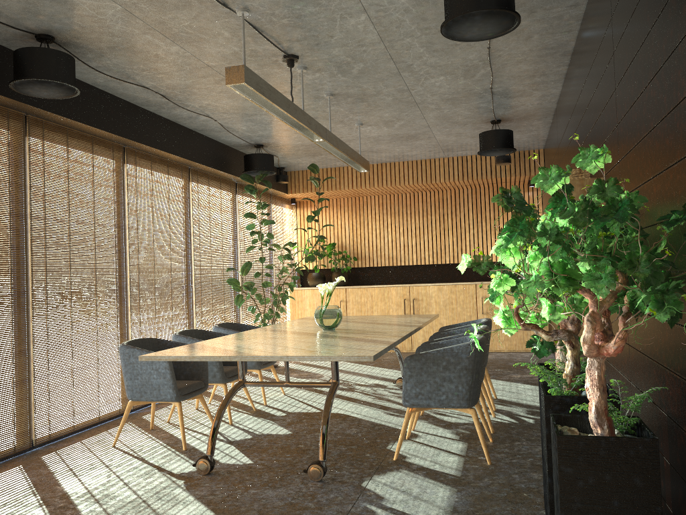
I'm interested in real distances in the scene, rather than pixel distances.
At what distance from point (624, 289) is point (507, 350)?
884cm

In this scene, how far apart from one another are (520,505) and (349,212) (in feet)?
28.9

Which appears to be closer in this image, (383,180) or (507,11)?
(507,11)

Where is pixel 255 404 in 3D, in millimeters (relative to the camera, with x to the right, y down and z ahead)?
(-1035, 1733, 7032)

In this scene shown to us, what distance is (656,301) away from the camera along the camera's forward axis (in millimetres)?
1994

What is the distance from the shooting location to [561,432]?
2280 mm

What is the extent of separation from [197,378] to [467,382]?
106 inches

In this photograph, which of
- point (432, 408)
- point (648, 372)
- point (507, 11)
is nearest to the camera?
point (648, 372)

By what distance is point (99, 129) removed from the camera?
610 cm

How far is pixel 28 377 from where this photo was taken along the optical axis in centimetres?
536

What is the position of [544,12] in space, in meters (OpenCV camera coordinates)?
(1.60, -1.94, 4.70)

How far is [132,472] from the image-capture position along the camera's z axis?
15.3 ft

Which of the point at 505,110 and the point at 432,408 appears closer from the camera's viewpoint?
the point at 432,408

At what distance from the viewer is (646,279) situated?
1.99 metres

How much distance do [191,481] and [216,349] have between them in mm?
998

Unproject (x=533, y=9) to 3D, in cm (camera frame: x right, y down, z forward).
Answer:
(149, -193, 464)

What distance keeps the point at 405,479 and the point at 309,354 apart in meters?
1.14

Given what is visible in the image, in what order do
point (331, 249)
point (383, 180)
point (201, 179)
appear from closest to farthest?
1. point (201, 179)
2. point (383, 180)
3. point (331, 249)

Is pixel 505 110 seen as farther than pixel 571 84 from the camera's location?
Yes

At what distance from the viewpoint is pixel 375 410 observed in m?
6.48

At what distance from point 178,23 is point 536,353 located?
11.8ft

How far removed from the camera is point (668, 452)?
2.74 metres

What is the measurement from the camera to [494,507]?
3.70m
